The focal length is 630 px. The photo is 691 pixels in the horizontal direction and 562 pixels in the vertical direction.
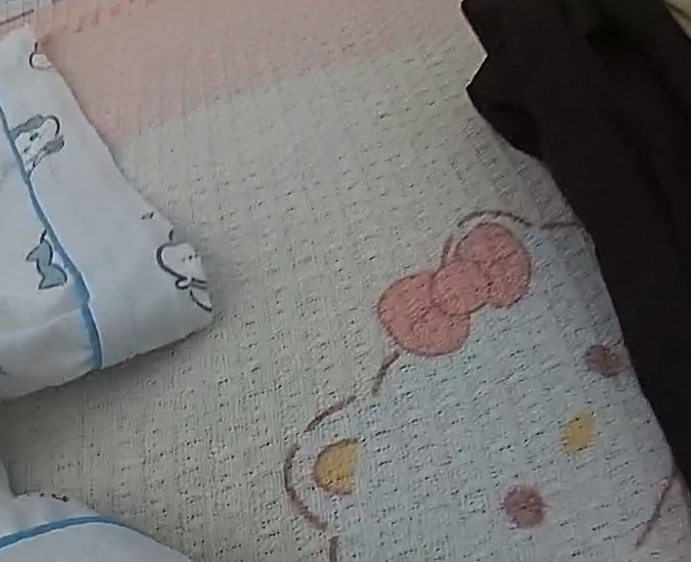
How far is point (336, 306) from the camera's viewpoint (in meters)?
0.182

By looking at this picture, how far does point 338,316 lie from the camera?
18.0cm

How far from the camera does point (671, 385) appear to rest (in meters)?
0.140

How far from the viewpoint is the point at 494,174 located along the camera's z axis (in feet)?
0.683

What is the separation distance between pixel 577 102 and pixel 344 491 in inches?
4.73

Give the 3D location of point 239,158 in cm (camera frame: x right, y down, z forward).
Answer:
(-3.7, -4.6, 22.7)

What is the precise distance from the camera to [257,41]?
10.75 inches

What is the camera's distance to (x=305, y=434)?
0.521 feet

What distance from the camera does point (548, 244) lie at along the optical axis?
0.615ft

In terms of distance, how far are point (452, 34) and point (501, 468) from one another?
0.619 ft

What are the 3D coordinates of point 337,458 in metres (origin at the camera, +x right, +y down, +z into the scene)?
(-0.002, 0.044, 0.154)

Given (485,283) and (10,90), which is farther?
(10,90)

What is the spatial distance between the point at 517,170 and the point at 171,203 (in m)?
0.119

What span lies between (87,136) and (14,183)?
0.035 metres

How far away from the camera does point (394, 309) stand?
0.179 m

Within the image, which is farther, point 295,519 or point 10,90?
point 10,90

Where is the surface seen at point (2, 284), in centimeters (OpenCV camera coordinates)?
(-11.4, -0.4, 19.2)

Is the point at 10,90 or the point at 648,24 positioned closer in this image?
the point at 648,24

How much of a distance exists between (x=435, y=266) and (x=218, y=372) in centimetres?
7.0

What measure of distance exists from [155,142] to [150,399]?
0.379 feet

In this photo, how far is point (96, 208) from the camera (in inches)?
8.20
